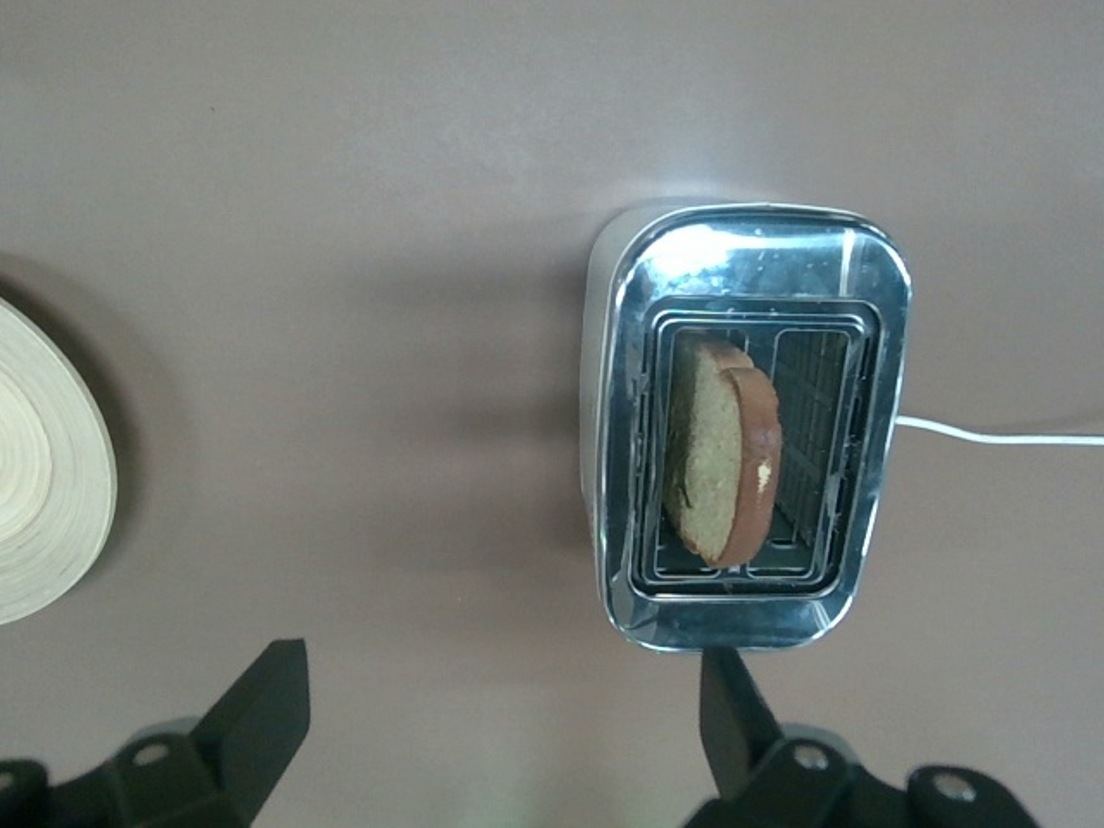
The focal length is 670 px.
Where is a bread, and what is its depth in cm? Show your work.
Pixel: (721, 464)
Edge pixels: (713, 566), (731, 345)
Size in pixels = √((731 - 713)² + (566 - 345)²) = 222 px
Actual size ≈ 10.9 cm
Distance = focal length × actual size / size in pixels = 670 × 10.9 / 222 = 32.9 cm
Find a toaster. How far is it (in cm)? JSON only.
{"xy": [802, 285], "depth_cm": 32.1}
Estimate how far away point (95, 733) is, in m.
0.619
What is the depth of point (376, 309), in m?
0.505
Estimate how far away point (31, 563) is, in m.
0.532
